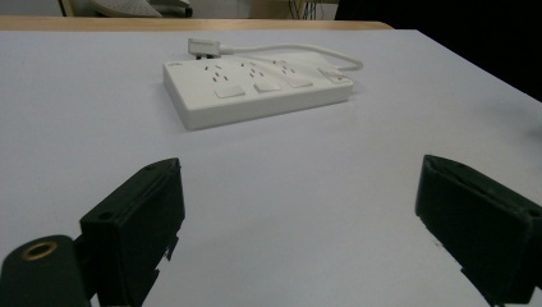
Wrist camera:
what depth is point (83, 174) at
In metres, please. 0.211 metres from the camera.
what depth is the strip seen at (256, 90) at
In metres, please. 0.293 metres from the camera.
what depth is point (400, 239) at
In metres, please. 0.227 metres from the camera.
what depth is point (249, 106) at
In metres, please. 0.283 metres from the camera.
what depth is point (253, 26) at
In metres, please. 0.526 metres from the camera.
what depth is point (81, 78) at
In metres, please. 0.289 metres from the camera.
